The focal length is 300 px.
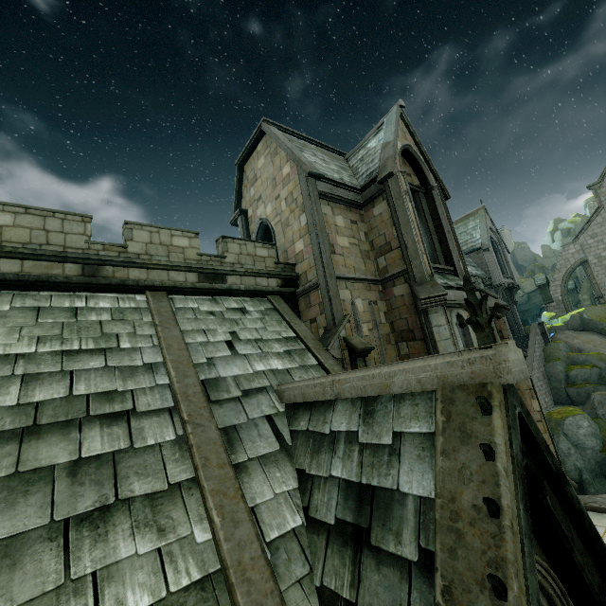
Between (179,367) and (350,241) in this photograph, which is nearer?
(179,367)

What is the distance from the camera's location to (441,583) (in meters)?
2.99

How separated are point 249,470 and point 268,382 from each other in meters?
2.37

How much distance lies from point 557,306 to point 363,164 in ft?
109

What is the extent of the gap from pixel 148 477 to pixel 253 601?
2.28 meters

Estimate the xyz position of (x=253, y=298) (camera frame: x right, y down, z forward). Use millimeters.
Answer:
(-1816, -156, 11070)

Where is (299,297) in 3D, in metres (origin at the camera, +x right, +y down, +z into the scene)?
(-0.13, -0.21, 12.26)

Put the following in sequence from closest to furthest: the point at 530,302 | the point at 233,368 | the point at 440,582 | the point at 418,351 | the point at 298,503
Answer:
the point at 440,582
the point at 298,503
the point at 233,368
the point at 418,351
the point at 530,302

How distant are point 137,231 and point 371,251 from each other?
8768mm

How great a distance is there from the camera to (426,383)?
414 cm

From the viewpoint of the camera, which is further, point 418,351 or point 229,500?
point 418,351

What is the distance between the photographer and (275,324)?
395 inches

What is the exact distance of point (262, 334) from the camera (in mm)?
9266

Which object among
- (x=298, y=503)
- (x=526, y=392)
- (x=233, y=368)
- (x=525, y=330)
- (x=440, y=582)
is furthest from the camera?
(x=525, y=330)

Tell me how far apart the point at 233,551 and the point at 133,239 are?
8.38 metres

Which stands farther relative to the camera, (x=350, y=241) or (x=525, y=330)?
(x=525, y=330)

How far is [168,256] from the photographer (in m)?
9.58

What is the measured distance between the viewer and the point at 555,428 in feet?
65.0

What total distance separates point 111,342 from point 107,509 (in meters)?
3.74

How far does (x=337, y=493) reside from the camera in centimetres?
468

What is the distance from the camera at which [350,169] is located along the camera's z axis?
15406 mm

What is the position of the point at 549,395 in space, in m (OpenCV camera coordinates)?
(20.80, 7.78, 25.55)

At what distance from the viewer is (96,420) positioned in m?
5.27
